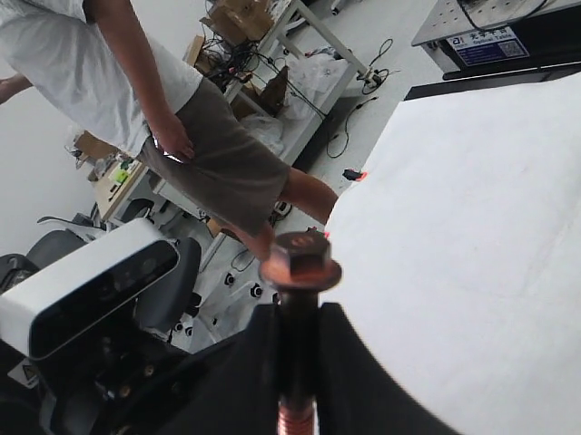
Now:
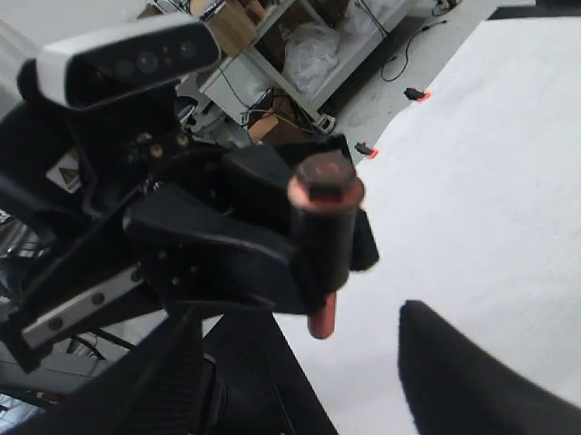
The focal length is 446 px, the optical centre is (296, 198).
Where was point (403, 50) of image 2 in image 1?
[343, 128]
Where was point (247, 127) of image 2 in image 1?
[205, 220]
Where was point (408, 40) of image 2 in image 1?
[345, 118]
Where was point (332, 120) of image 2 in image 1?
[288, 202]
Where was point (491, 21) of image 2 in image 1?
[407, 101]
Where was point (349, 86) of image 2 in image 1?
[299, 167]
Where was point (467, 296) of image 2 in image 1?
[433, 373]
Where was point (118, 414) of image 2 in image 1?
on the gripper
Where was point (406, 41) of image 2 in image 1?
[343, 119]
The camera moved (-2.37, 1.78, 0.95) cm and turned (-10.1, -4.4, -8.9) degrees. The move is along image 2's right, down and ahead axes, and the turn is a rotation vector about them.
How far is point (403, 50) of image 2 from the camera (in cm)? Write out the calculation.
Same point in image 1: (343, 128)
Lens distortion: small
Corrected for the turn = (343, 128) rotated by (10.1, 4.4, 8.9) degrees = (398, 55)
Disparity in x = 398 - 403 = -5 px, too small to triangulate
Estimated depth ≈ 246.1 cm
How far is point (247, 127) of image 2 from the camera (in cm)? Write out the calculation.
Same point in image 1: (205, 220)
Lens distortion: small
Corrected for the turn = (205, 220) rotated by (10.1, 4.4, 8.9) degrees = (243, 130)
Disparity in x = 243 - 247 = -4 px, too small to triangulate
Estimated depth ≈ 265.7 cm
